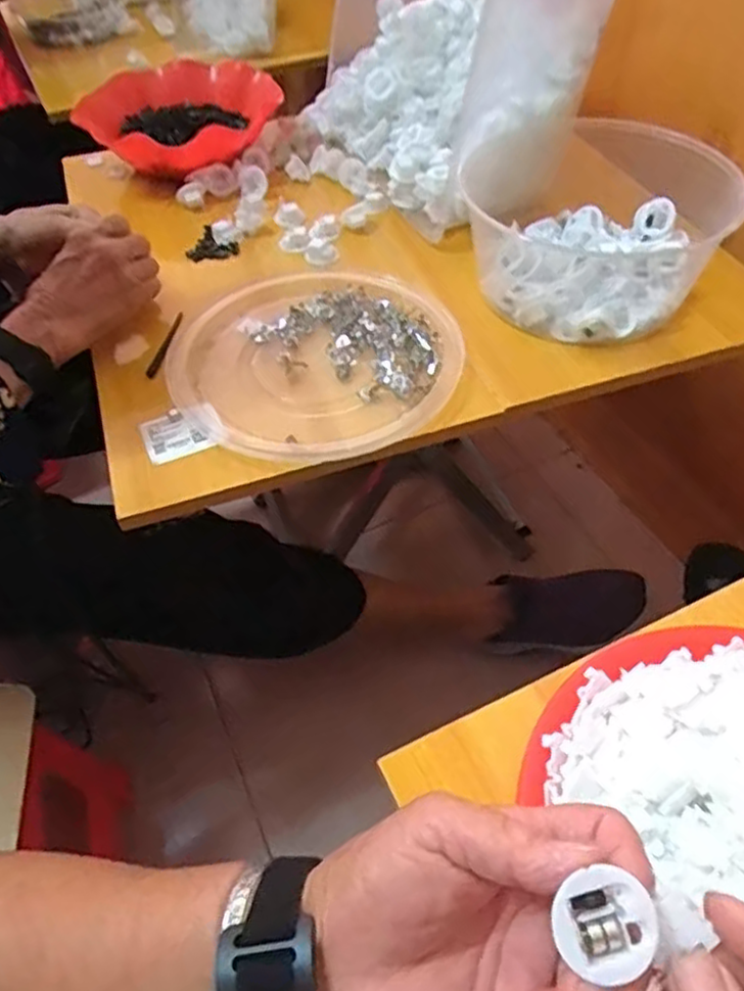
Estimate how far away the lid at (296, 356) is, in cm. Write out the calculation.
Opposite edges: (166, 388), (464, 343)
Physical span ~ 24.9 cm
Span in pixels = sqrt((464 - 166)**2 + (388 - 343)**2) = 301 px
Focal length ~ 710 px
Depth = focal length * physical span / span in pixels = 710 * 24.9 / 301 = 58.7 cm
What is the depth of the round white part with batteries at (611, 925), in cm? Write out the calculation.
Opposite edges: (604, 864), (604, 988)
Physical span ~ 4.0 cm
Span in pixels = 988 - 864 = 124 px
Depth = focal length * physical span / span in pixels = 710 * 4.0 / 124 = 22.9 cm
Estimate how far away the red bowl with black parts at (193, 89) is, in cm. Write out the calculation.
Opposite edges: (76, 125), (277, 82)
Physical span ~ 24.7 cm
Span in pixels = sqrt((277 - 76)**2 + (125 - 82)**2) = 206 px
Depth = focal length * physical span / span in pixels = 710 * 24.7 / 206 = 85.1 cm
